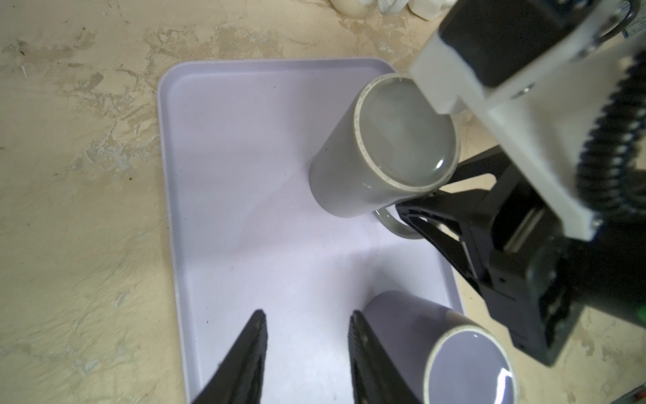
If the robot picked up the lilac ceramic mug at pixel x=454, y=352, it would carry it to the flat lilac plastic tray at pixel x=245, y=175 by moving it to the left in the frame.
Vertical direction of the flat lilac plastic tray at pixel x=245, y=175 from the lilac ceramic mug at pixel x=454, y=352 in the frame: up
Camera depth of the flat lilac plastic tray at pixel x=245, y=175 relative to the lilac ceramic mug at pixel x=454, y=352: farther.
